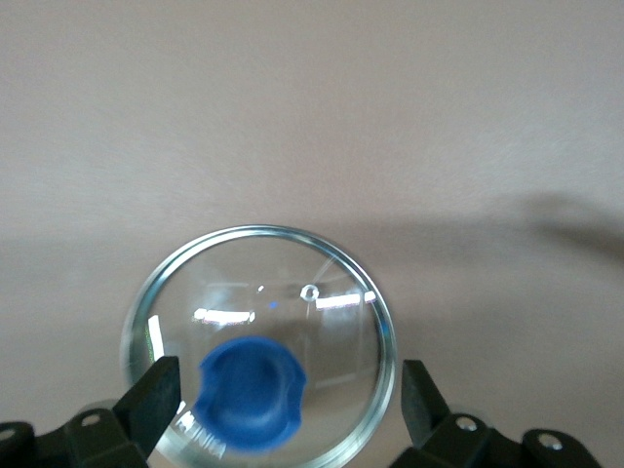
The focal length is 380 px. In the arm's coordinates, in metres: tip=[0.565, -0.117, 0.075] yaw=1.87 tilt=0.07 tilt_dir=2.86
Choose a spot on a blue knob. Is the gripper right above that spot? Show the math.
Blue knob: pixel (248, 404)
Going straight down, the gripper lands at: (293, 352)
Error right in the picture ~ -0.023 m
Error up in the picture ~ -0.023 m
Picture right, in the arm's axes = (cos(yaw), sin(yaw)) = (cos(1.87), sin(1.87)) = (-0.295, 0.956)
Picture up, in the arm's axes = (-sin(yaw), cos(yaw)) = (-0.956, -0.295)
Move = error right * picture right + error up * picture up = -0.023 * (-0.295, 0.956) + (-0.023) * (-0.956, -0.295) = (0.029, -0.015) m
Target = tip + move = (0.565, -0.117) + (0.029, -0.015) = (0.594, -0.132) m
Distance to move = sqrt(0.029**2 + (-0.015)**2) = 0.033 m
Lined up (within 0.02 m)? 0.033 >= 0.02, so no
